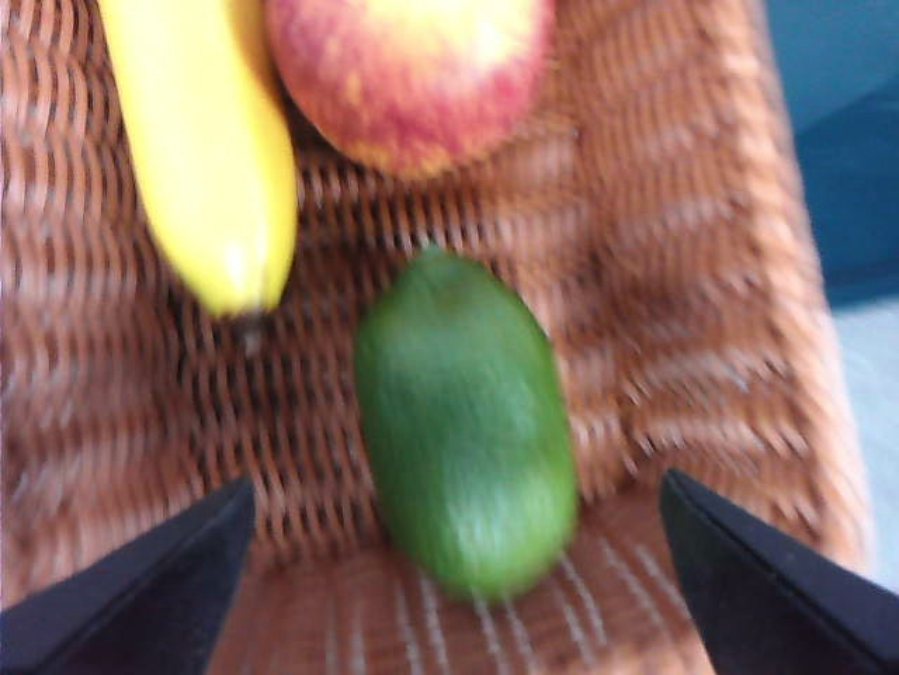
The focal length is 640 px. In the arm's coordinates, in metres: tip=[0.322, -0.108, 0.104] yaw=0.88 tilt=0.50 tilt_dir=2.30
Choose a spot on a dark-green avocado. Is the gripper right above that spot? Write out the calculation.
Dark-green avocado: at (464, 423)
Spot straight below the gripper: (457, 483)
Offset right in the picture ≈ 0.001 m
Offset up in the picture ≈ 0.013 m
Picture right, in the arm's axes = (cos(yaw), sin(yaw)) = (cos(0.88), sin(0.88)) = (0.637, 0.771)
Picture up, in the arm's axes = (-sin(yaw), cos(yaw)) = (-0.771, 0.637)
Move = offset right * picture right + offset up * picture up = 0.001 * (0.637, 0.771) + 0.013 * (-0.771, 0.637) = (-0.009, 0.009) m
Goal = tip + move = (0.322, -0.108) + (-0.009, 0.009) = (0.313, -0.099) m
Length of the move = sqrt((-0.009)^2 + 0.009^2) = 0.013 m
Lined up (within 0.02 m)? 0.013 < 0.02, so yes
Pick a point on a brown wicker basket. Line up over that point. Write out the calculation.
Brown wicker basket: at (674, 281)
Spot straight below the gripper: (457, 483)
Offset right in the picture ≈ 0.062 m
Offset up in the picture ≈ 0.052 m
Picture right, in the arm's axes = (cos(yaw), sin(yaw)) = (cos(0.88), sin(0.88)) = (0.637, 0.771)
Picture up, in the arm's axes = (-sin(yaw), cos(yaw)) = (-0.771, 0.637)
Move = offset right * picture right + offset up * picture up = 0.062 * (0.637, 0.771) + 0.052 * (-0.771, 0.637) = (-0.001, 0.081) m
Goal = tip + move = (0.322, -0.108) + (-0.001, 0.081) = (0.321, -0.027) m
Length of the move = sqrt((-0.001)^2 + 0.081^2) = 0.081 m
Lined up before moving (within 0.02 m)? 0.081 >= 0.02, so no
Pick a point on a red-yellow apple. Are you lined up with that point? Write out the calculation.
Red-yellow apple: at (409, 72)
Spot straight below the gripper: (457, 483)
Offset right in the picture ≈ -0.011 m
Offset up in the picture ≈ 0.089 m
Picture right, in the arm's axes = (cos(yaw), sin(yaw)) = (cos(0.88), sin(0.88)) = (0.637, 0.771)
Picture up, in the arm's axes = (-sin(yaw), cos(yaw)) = (-0.771, 0.637)
Move = offset right * picture right + offset up * picture up = -0.011 * (0.637, 0.771) + 0.089 * (-0.771, 0.637) = (-0.076, 0.048) m
Goal = tip + move = (0.322, -0.108) + (-0.076, 0.048) = (0.246, -0.060) m
Length of the move = sqrt((-0.076)^2 + 0.048^2) = 0.090 m
Lined up (within 0.02 m)? 0.090 >= 0.02, so no
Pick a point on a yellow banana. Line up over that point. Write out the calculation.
Yellow banana: at (198, 141)
Spot straight below the gripper: (457, 483)
Offset right in the picture ≈ -0.061 m
Offset up in the picture ≈ 0.080 m
Picture right, in the arm's axes = (cos(yaw), sin(yaw)) = (cos(0.88), sin(0.88)) = (0.637, 0.771)
Picture up, in the arm's axes = (-sin(yaw), cos(yaw)) = (-0.771, 0.637)
Move = offset right * picture right + offset up * picture up = -0.061 * (0.637, 0.771) + 0.080 * (-0.771, 0.637) = (-0.101, 0.004) m
Goal = tip + move = (0.322, -0.108) + (-0.101, 0.004) = (0.221, -0.104) m
Length of the move = sqrt((-0.101)^2 + 0.004^2) = 0.101 m
Lined up before moving (within 0.02 m)? 0.101 >= 0.02, so no
